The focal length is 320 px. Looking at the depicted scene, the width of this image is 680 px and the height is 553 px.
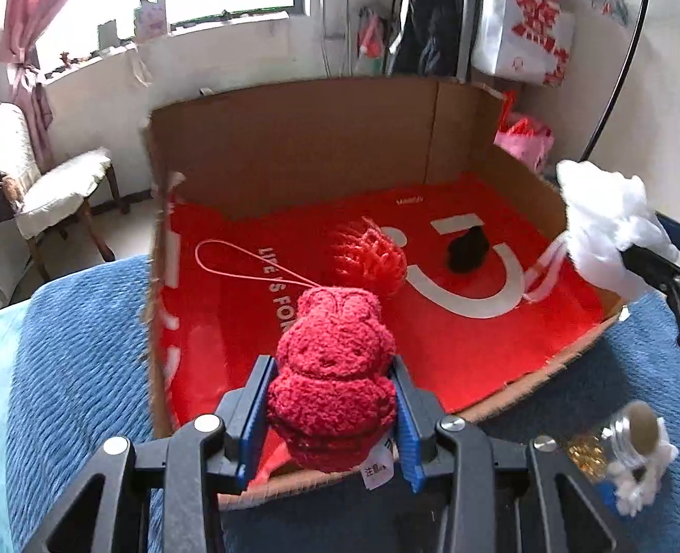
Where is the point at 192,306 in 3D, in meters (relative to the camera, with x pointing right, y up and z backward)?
(-0.105, -0.021, -0.210)

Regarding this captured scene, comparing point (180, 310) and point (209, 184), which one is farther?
point (209, 184)

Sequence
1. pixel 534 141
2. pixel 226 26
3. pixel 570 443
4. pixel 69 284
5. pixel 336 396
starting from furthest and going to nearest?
pixel 226 26 → pixel 534 141 → pixel 69 284 → pixel 570 443 → pixel 336 396

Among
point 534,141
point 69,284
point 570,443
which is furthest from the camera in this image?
point 534,141

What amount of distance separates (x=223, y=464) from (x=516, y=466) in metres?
0.075

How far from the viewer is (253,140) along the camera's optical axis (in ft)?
0.867

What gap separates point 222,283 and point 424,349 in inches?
6.52

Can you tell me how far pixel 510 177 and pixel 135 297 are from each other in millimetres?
407

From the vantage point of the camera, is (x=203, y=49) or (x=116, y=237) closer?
(x=203, y=49)

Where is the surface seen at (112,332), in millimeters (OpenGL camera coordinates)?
(-191, -47, -216)

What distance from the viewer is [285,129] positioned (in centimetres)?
26.8

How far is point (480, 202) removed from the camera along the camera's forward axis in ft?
1.179

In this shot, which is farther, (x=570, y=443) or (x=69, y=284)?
(x=69, y=284)

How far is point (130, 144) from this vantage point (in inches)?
54.34

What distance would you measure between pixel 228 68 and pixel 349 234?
1618mm

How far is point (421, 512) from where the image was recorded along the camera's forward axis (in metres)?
0.147

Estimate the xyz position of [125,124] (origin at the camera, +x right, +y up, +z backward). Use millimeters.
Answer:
(-1147, 833, -1293)

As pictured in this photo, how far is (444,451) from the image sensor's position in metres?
0.072

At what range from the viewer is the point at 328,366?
96 millimetres

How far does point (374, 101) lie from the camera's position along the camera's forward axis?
27.5cm

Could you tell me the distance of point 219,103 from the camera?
8.92 inches

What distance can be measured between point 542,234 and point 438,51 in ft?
2.642

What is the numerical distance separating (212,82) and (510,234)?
5.383 ft
